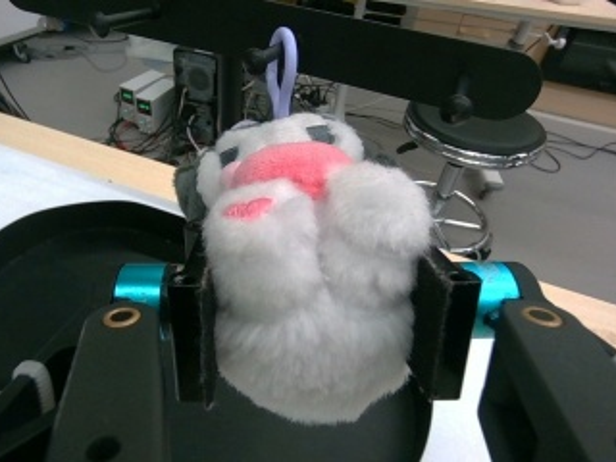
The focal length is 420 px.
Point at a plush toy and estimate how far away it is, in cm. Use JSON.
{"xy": [318, 220], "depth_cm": 8.6}
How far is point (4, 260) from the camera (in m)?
0.296
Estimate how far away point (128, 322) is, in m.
0.067
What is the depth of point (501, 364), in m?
0.069
